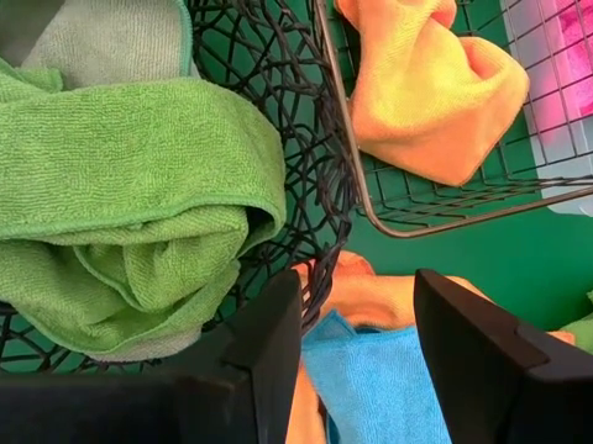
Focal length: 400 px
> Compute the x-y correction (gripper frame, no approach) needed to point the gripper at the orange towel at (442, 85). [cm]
7.7 right; 4.5 up
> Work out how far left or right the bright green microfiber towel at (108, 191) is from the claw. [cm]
11.7 left
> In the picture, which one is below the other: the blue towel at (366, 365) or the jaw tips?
the blue towel at (366, 365)
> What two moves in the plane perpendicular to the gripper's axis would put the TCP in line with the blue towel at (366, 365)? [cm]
2.0 right; 14.3 down
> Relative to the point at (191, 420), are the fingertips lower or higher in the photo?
higher
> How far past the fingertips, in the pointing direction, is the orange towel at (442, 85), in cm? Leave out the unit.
21.3
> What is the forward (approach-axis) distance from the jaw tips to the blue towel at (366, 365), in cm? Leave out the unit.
13.6
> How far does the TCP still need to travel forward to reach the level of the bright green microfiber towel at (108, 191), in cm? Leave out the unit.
9.2
